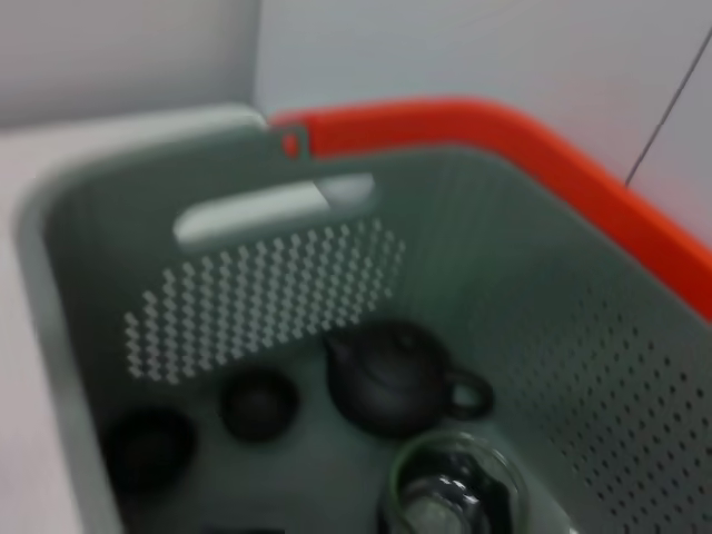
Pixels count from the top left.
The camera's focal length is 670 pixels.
[request] How far off is pixel [335, 60] from whoever took this picture?
A: 519mm
B: 305mm
[reply] A: 519mm
[request] Find the distance between pixel [58, 62] and pixel [391, 132].
A: 365mm
B: 607mm
[reply] A: 365mm
[request] Pixel [391, 132] — depth?
A: 341mm
B: 184mm
C: 100mm
[reply] A: 341mm
[request] How far from the camera would you say pixel [481, 110] is?
A: 1076mm
B: 355mm
C: 618mm
[reply] B: 355mm
[request] What distance separates pixel [58, 62] from the camera?
A: 1950mm
B: 1052mm
C: 3617mm
D: 567mm
[reply] D: 567mm
[request] Depth to pixel [376, 428], please.
A: 592mm
B: 265mm
C: 396mm
[reply] C: 396mm
